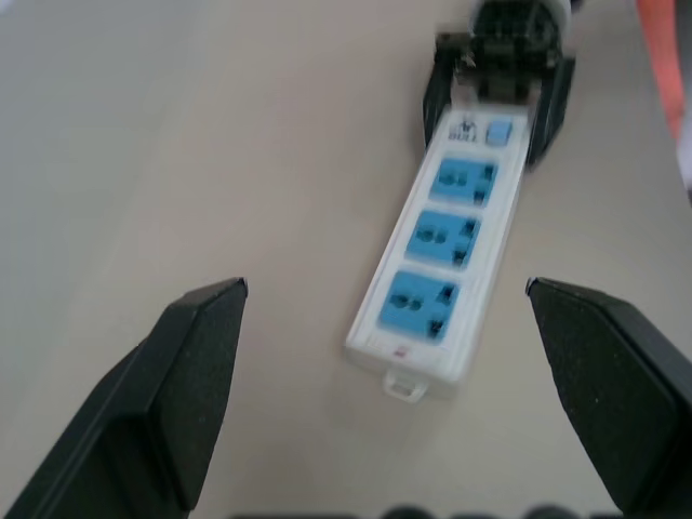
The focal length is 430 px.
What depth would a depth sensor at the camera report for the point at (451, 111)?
0.287 m or so.
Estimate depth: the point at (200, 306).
Estimated at 0.079 m.
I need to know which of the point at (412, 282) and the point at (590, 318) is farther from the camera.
The point at (412, 282) is more distant.
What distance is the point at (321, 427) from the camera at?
0.224 m.
